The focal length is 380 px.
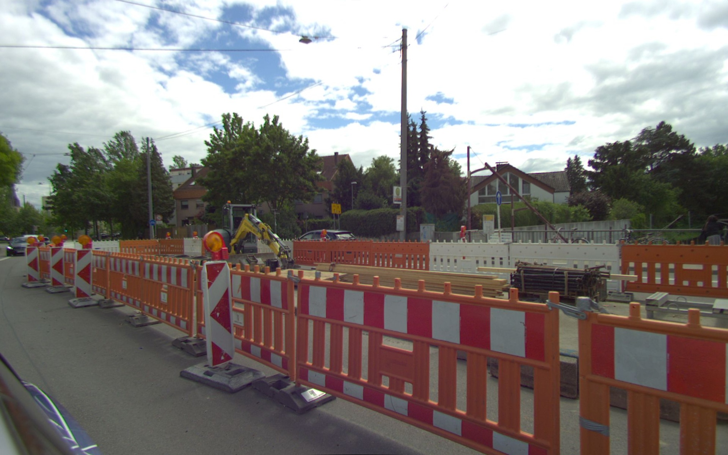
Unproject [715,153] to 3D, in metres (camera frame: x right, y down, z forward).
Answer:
(73.27, -14.43, 77.56)

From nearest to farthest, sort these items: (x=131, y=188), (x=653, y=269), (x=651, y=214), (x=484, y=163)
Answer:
1. (x=653, y=269)
2. (x=484, y=163)
3. (x=131, y=188)
4. (x=651, y=214)

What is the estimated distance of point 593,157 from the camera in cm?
6221

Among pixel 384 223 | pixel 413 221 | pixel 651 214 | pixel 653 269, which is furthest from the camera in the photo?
pixel 651 214

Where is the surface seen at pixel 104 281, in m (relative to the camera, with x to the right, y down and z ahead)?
(-5.50, 1.17, 8.18)

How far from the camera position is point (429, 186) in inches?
906

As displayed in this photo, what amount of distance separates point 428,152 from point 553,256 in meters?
20.9

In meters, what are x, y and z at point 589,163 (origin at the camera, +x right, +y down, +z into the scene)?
(37.40, -9.90, 61.12)

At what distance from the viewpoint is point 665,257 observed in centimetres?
702

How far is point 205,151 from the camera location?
33260 millimetres

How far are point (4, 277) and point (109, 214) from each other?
1746 inches

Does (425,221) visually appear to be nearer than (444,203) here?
Yes

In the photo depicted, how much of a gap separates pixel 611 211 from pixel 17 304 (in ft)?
150

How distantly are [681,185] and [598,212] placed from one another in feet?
149

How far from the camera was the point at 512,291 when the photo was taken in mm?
7219

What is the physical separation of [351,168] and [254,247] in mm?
30572

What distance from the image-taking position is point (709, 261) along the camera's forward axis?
6.63 metres

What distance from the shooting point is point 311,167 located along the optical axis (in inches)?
1255

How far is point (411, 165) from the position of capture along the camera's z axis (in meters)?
28.1

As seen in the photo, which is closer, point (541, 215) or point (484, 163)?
point (484, 163)

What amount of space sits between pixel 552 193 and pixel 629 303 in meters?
35.7

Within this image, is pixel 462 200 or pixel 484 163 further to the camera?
pixel 462 200

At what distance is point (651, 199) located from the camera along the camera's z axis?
54.1 m
